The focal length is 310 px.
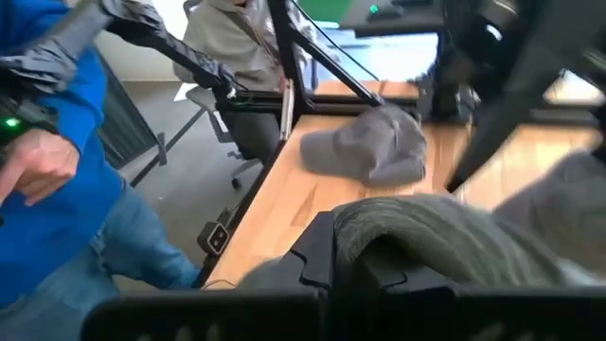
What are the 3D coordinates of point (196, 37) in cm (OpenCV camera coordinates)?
(-47.7, -57.7, 131.6)

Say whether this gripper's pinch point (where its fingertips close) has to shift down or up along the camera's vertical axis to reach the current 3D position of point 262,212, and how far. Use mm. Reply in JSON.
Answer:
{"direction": "down", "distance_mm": 68}

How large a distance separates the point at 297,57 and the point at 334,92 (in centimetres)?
18.3

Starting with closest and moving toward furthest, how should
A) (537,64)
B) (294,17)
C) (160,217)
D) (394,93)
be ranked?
(537,64)
(294,17)
(394,93)
(160,217)

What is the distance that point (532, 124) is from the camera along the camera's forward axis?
66.3 cm

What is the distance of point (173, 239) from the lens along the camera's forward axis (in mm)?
1717

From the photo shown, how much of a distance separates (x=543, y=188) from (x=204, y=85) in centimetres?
81.5

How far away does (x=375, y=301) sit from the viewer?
64 mm

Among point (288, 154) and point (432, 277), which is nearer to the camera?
point (432, 277)

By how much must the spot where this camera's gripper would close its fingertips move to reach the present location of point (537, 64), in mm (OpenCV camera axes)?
(90, -65, 23)

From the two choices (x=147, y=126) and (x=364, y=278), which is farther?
(x=147, y=126)

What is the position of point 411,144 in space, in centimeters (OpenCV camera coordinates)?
(21.7, -5.4, 63.0)

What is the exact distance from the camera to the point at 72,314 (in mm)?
664

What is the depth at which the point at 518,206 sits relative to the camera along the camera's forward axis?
0.444m

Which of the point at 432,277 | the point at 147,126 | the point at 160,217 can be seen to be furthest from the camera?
the point at 147,126

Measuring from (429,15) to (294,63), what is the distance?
66.5 centimetres

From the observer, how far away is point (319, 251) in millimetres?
73

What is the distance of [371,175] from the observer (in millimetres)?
608

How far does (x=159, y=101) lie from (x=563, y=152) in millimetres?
3229

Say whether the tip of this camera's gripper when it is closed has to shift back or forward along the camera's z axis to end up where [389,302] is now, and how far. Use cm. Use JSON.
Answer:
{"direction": "back", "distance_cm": 5.3}

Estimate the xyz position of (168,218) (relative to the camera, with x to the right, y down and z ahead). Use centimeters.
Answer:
(-84.1, 29.2, 184.7)

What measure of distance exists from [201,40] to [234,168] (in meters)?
0.932

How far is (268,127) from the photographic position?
4.414ft

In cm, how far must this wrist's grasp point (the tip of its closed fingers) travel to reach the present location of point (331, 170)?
56.5

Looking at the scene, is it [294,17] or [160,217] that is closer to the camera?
[294,17]

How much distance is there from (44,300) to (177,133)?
2.102 m

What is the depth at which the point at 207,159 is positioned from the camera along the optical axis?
7.201 feet
